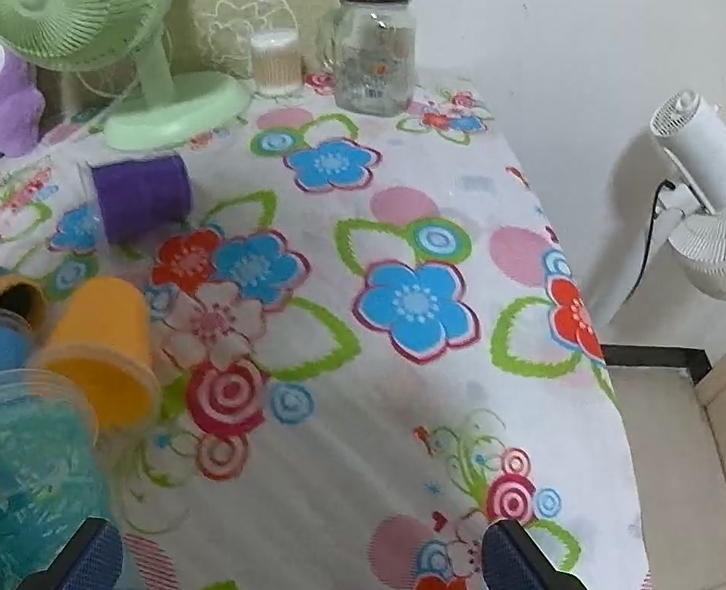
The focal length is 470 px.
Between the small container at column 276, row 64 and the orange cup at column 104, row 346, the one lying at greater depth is the small container.
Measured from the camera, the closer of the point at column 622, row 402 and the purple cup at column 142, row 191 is the purple cup at column 142, row 191.
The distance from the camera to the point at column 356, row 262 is 324 mm.
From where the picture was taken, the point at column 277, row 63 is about 482 mm away.
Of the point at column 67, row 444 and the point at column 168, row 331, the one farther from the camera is the point at column 168, row 331.
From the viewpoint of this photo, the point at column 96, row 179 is 289 mm away.
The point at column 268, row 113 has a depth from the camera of 479 mm.
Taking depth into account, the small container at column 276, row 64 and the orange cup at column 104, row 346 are 409 mm apart.
